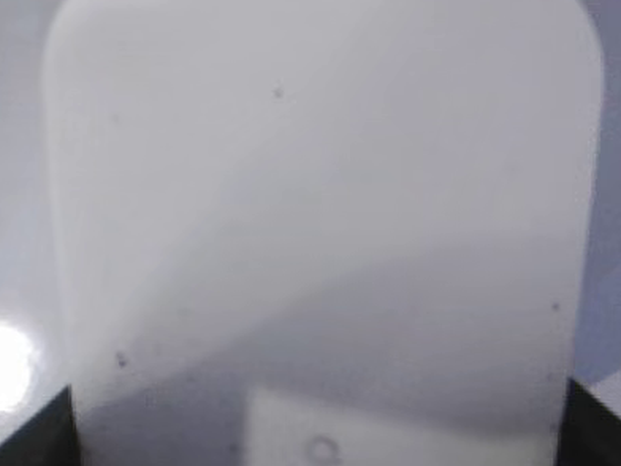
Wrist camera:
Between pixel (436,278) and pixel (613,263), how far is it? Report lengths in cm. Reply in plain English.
Measured in 3D, the distance from pixel (613,263) to pixel (436,278) is 3.9 cm.

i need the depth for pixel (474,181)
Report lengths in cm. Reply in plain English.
From where the picture was taken, pixel (474,181) is about 9.1 cm away.

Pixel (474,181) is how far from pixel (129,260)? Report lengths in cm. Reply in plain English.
Measured point to point, pixel (129,260) and pixel (474,181) are 4.2 cm apart.

